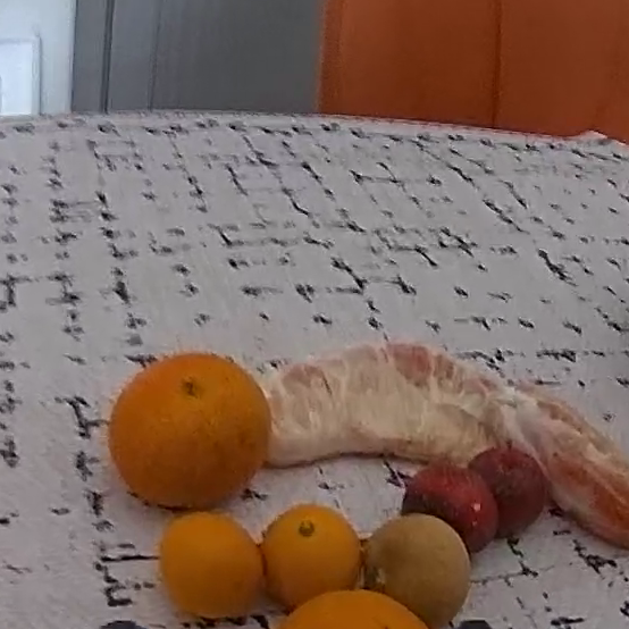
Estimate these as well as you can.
Question: Would the yellowish fruit seen at (208,554) be too wide to fit between fingers spread 2 inches apart?
Answer: no

Question: camera fixed. does the yellowish fruit seen at (208,554) move left or right to get centred horizontally?
Answer: right

